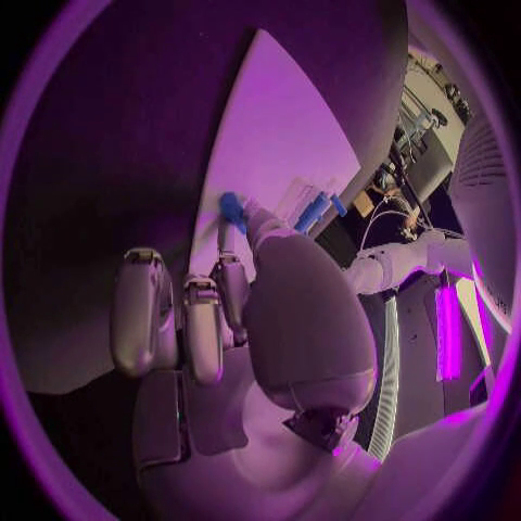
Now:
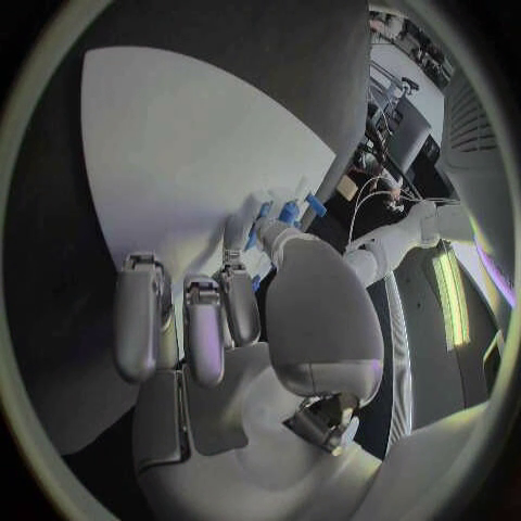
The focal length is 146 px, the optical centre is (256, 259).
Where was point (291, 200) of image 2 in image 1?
[325, 191]
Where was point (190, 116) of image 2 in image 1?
[290, 105]
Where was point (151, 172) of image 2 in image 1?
[258, 128]
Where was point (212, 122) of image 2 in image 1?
[298, 114]
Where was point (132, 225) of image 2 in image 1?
[231, 159]
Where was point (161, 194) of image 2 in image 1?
[256, 147]
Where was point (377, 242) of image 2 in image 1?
[386, 255]
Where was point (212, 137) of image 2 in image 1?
[295, 124]
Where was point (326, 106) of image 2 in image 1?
[362, 125]
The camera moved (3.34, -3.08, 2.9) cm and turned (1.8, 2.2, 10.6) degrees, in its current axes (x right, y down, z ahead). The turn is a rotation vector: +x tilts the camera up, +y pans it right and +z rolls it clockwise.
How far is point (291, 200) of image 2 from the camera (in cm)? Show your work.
Same point in image 1: (325, 191)
Lens distortion: too large to triangulate
Depth by eye: about 15.6 cm
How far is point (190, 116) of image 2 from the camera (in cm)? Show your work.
Same point in image 1: (290, 105)
Lens distortion: too large to triangulate
Depth by eye: about 4.9 cm
